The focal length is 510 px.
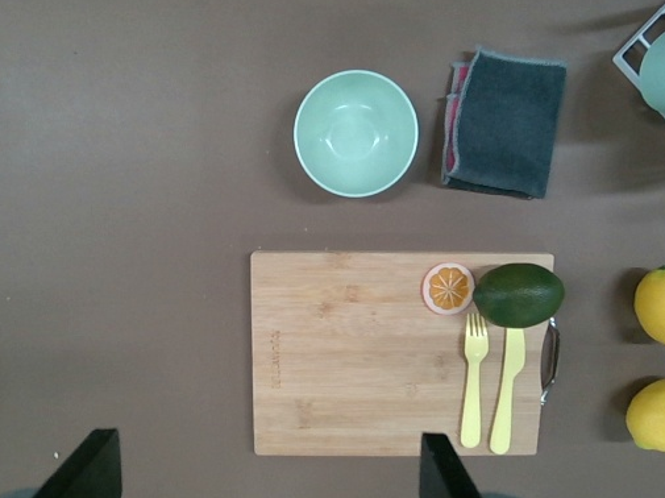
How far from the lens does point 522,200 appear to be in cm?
56.8

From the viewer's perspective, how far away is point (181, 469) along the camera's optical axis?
0.599m

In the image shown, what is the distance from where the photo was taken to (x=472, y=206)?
567 mm

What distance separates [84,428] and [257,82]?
0.449 m

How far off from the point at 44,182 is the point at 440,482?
0.560 metres

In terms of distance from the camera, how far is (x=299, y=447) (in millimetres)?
589

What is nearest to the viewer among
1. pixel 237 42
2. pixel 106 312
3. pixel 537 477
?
pixel 237 42

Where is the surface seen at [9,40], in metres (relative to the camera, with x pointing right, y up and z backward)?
(-0.342, 0.222, -0.524)

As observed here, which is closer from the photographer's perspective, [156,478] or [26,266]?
[26,266]

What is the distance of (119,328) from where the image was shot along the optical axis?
0.572m

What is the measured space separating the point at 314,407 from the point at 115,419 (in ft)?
0.779

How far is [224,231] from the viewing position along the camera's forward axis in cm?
56.1

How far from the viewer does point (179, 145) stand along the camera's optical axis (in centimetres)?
54.6

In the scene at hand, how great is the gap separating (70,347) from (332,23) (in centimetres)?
46.5

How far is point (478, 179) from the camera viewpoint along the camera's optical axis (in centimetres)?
52.9

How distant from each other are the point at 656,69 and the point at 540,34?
11.7 centimetres

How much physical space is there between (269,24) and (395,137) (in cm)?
17.8

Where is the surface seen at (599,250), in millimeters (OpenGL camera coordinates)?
(297, -2, -579)

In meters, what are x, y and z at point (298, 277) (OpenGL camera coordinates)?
(-0.038, -0.031, -0.558)

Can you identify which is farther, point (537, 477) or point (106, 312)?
point (537, 477)

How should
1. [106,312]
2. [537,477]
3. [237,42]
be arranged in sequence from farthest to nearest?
[537,477] → [106,312] → [237,42]

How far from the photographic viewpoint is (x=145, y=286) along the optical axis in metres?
0.566

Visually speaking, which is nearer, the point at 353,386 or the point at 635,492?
the point at 353,386
